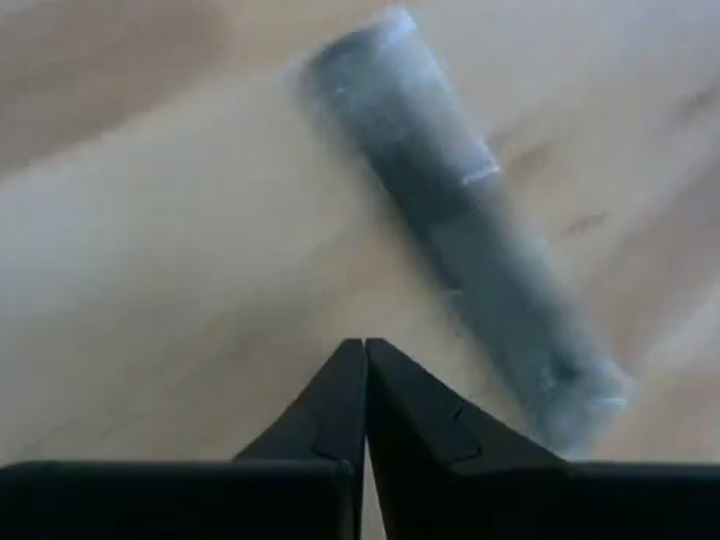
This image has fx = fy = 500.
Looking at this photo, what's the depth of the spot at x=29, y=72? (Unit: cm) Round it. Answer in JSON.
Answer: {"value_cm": 9}
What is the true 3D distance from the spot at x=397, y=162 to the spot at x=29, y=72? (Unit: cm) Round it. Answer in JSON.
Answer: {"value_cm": 8}
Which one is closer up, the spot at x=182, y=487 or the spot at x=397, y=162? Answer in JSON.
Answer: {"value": "spot at x=182, y=487"}
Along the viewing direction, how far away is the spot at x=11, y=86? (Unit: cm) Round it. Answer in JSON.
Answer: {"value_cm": 9}
